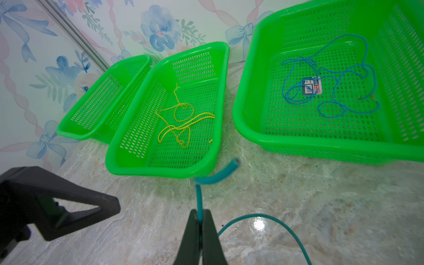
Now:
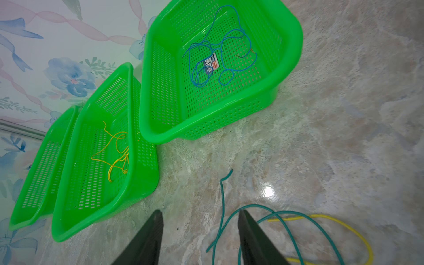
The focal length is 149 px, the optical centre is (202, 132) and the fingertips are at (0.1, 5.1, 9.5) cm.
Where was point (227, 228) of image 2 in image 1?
[283, 258]
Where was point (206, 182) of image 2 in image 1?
[269, 200]
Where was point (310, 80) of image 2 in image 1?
out of view
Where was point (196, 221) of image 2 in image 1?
[246, 230]
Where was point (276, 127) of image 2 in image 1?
[380, 192]
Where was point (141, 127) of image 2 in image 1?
[235, 119]
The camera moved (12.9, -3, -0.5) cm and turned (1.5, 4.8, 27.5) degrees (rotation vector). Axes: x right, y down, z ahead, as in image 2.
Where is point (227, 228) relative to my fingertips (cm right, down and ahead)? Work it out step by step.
Same point in image 1: (283, 258)
Lens distortion: small
Without the rotation = (283, 258) rotated by (-1.5, -4.8, -27.5) degrees = (316, 210)
Disparity in x = 316 − 227 = 89 px
Pixels from centre = 316 − 202 = 114 px
Depth = (focal length × move right − pixels from centre × move ahead) ÷ disparity = (149 × 12.9 − 114 × (-0.5)) ÷ 89 = (1922.1 − (-57)) ÷ 89 = 1979.1 ÷ 89 = 22.2 cm
Right of the camera ≈ 3.7 cm
Down from the camera ≈ 13.4 cm
From the fingertips = (right, down, depth) − fingertips = (3.7, 13.4, 22.2) − (0.1, 5.1, 9.5) = (3.6, 8.3, 12.7) cm
Is that point where the fingertips would close? no
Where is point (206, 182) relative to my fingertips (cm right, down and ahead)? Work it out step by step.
Same point in image 1: (269, 200)
Lens distortion: small
Without the rotation = (269, 200) rotated by (-1.5, -4.8, -27.5) degrees = (279, 167)
Disparity in x = 279 − 206 = 73 px
Pixels from centre = 279 − 202 = 77 px
Depth = (focal length × move right − pixels from centre × move ahead) ÷ disparity = (149 × 12.9 − 77 × (-0.5)) ÷ 73 = (1922.1 − (-38.5)) ÷ 73 = 1960.6 ÷ 73 = 26.9 cm
Right of the camera ≈ 0.6 cm
Down from the camera ≈ 8.4 cm
From the fingertips = (right, down, depth) − fingertips = (0.6, 8.4, 26.9) − (0.1, 5.1, 9.5) = (0.5, 3.3, 17.4) cm
Is that point where the fingertips would close? no
